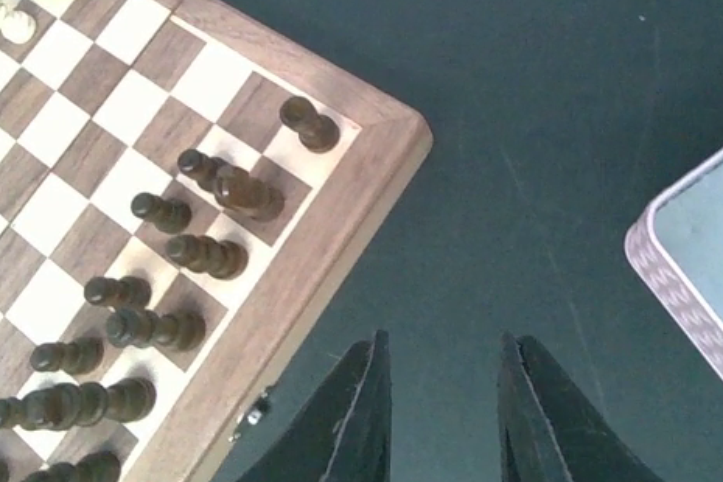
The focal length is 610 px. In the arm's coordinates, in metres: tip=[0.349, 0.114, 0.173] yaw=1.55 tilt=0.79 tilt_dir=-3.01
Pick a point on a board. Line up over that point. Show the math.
Board: pixel (140, 70)
Spot straight below the gripper: (502, 368)
Offset right in the picture ~ -0.169 m
Offset up in the picture ~ 0.137 m
Picture right, in the arm's axes = (cos(yaw), sin(yaw)) = (cos(1.55), sin(1.55)) = (0.021, 1.000)
Picture up, in the arm's axes = (-sin(yaw), cos(yaw)) = (-1.000, 0.021)
Move = offset right * picture right + offset up * picture up = -0.169 * (0.021, 1.000) + 0.137 * (-1.000, 0.021) = (-0.141, -0.166) m
Target = tip + move = (0.349, 0.114) + (-0.141, -0.166) = (0.208, -0.052) m
Distance to move = sqrt((-0.141)**2 + (-0.166)**2) = 0.218 m
Lined up before moving (within 0.02 m)? 0.218 >= 0.02, so no
